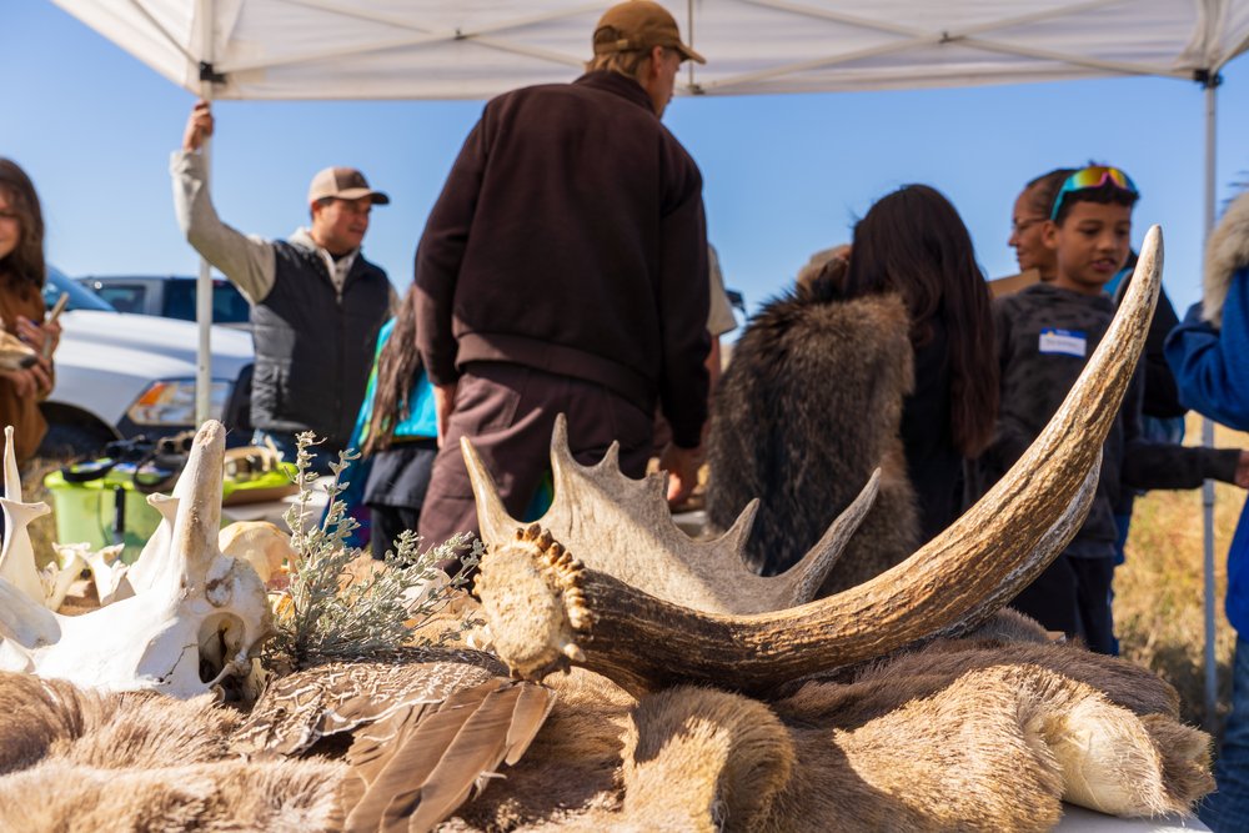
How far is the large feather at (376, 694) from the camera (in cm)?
83.5
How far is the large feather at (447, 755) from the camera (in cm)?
75.8
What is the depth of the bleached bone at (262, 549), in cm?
128.1
